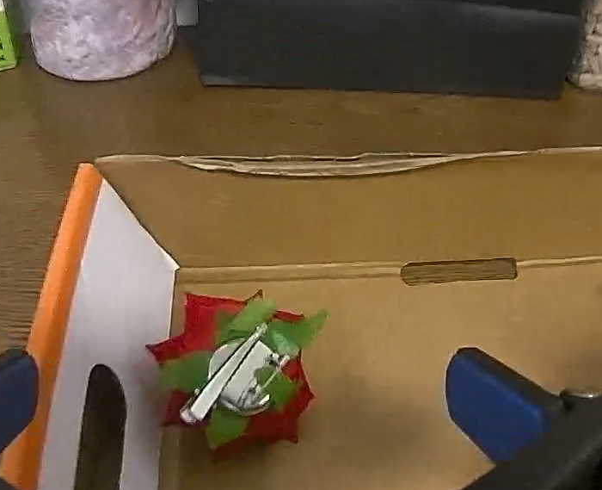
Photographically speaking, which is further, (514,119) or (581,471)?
(514,119)

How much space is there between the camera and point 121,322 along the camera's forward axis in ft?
0.763

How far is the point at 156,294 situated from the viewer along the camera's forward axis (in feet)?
0.872

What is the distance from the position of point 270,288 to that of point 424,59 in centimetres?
21.1

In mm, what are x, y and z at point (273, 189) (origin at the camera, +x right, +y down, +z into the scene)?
(-12, -23, 267)

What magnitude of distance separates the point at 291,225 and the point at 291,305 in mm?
36

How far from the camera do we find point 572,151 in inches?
10.34

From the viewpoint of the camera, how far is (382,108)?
0.417 meters

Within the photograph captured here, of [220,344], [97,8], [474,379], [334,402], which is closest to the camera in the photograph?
[474,379]

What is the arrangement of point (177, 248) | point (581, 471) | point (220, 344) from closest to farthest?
point (581, 471), point (220, 344), point (177, 248)

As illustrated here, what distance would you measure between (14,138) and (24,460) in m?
0.284

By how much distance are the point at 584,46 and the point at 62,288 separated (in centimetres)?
39.1

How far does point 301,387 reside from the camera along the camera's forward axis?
0.237 metres

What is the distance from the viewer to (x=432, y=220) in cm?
28.6

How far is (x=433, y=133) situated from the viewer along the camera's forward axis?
1.308 feet

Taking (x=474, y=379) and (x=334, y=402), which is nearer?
(x=474, y=379)

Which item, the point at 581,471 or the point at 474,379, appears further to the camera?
the point at 474,379

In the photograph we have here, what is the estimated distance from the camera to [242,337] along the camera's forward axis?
0.229 metres

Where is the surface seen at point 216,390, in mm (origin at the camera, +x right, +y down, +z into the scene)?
(-28, 50, 215)

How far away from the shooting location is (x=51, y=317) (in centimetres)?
19.0

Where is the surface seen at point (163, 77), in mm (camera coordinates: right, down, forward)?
(-96, -118, 437)

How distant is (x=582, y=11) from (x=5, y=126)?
408 mm

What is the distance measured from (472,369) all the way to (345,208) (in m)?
0.151
